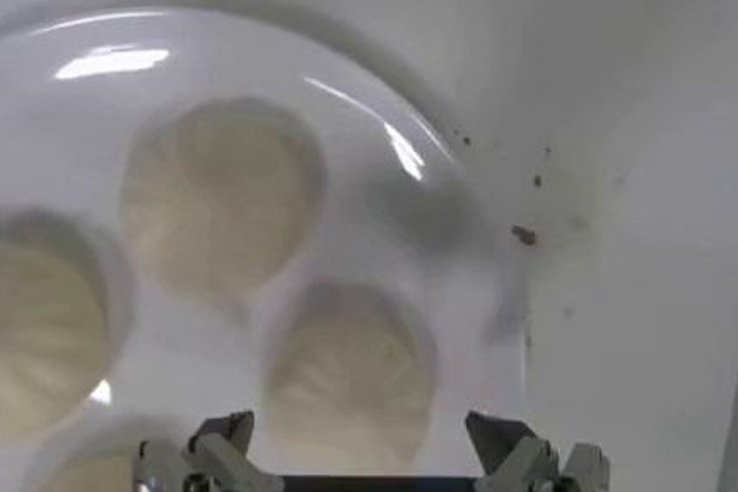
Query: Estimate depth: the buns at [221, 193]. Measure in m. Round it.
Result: Roughly 0.26 m from the viewpoint.
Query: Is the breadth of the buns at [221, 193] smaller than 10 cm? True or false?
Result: True.
